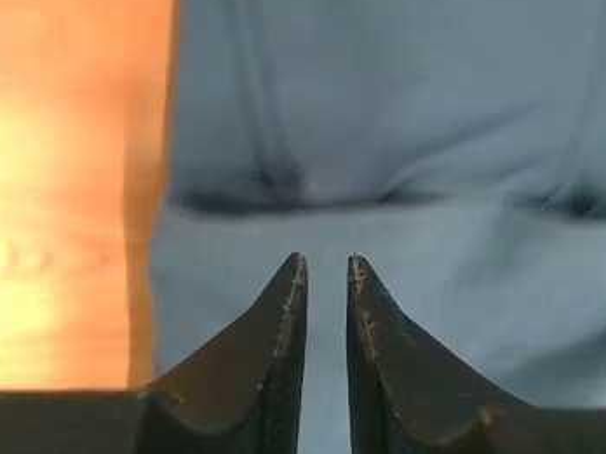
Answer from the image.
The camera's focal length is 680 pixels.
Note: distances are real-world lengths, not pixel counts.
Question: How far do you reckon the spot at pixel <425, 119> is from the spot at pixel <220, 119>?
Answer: About 7.6 centimeters.

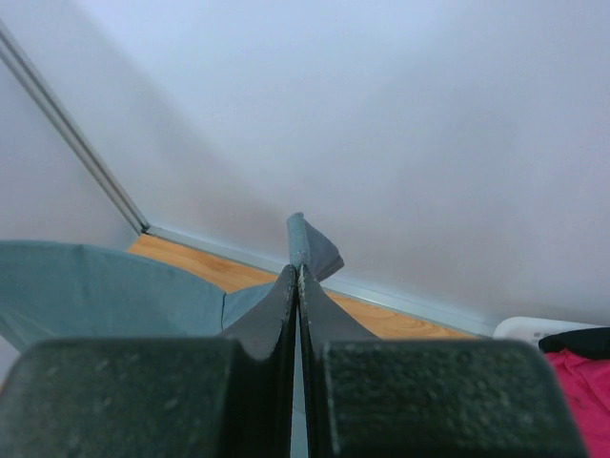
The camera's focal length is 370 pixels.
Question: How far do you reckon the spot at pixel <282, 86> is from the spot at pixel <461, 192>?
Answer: About 24.5 centimeters.

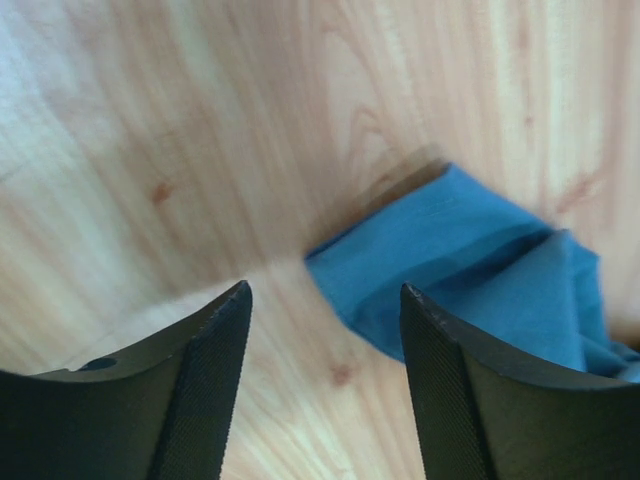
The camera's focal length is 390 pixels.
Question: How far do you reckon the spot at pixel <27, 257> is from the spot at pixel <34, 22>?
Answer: About 6.9 centimeters.

